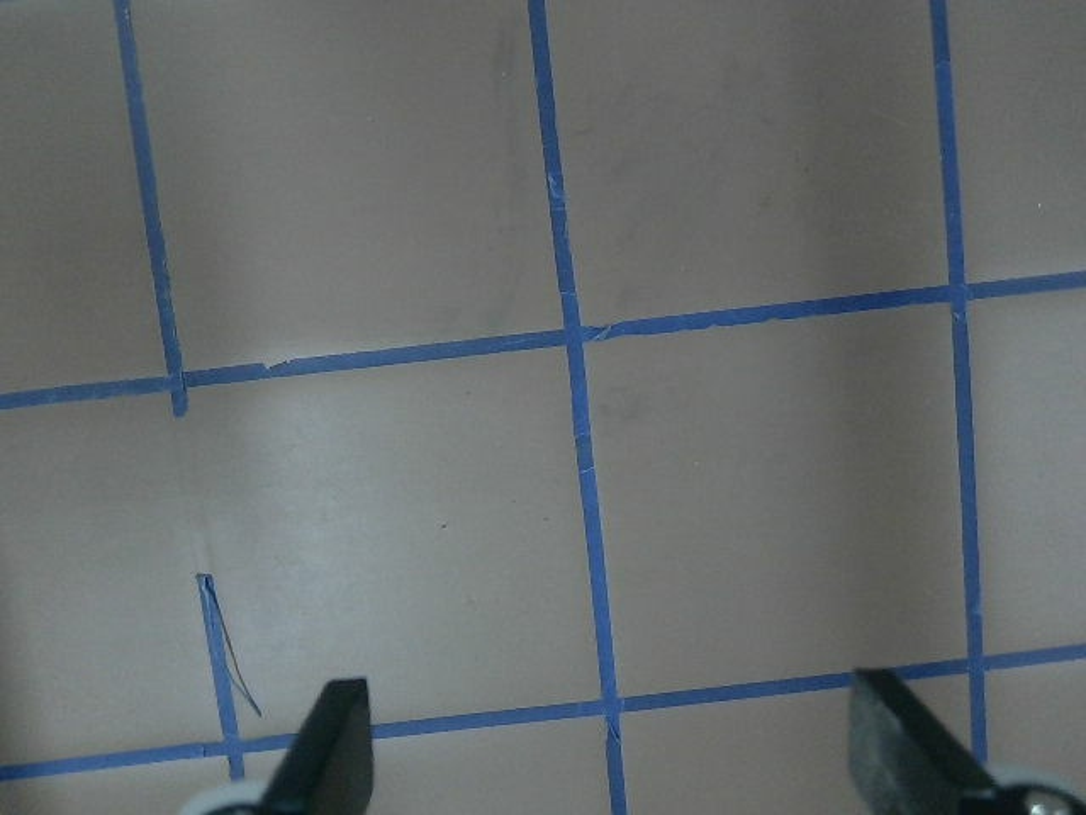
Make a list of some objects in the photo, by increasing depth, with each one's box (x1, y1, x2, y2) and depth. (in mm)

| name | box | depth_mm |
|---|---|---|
| blue tape | [969, 272, 1086, 299] | 485 |
| blue tape | [0, 377, 171, 411] | 486 |
| blue tape | [197, 574, 244, 781] | 503 |
| blue tape | [0, 744, 222, 783] | 510 |
| blue tape | [984, 644, 1086, 671] | 511 |
| blue tape | [241, 734, 297, 754] | 511 |
| blue tape | [624, 660, 967, 711] | 511 |
| blue tape | [373, 701, 606, 739] | 512 |

